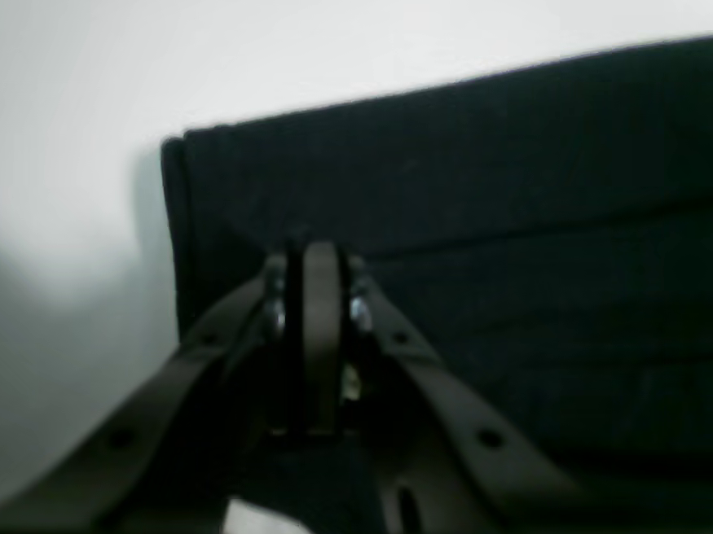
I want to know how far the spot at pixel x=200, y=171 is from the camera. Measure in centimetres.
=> 17.1 centimetres
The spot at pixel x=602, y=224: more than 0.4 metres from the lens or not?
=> nope
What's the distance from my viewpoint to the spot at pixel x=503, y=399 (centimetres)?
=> 16.5 centimetres
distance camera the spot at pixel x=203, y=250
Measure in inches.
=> 6.3 inches
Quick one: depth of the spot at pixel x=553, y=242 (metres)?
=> 0.170 metres
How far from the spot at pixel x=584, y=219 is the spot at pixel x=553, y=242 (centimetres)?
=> 1.5 centimetres
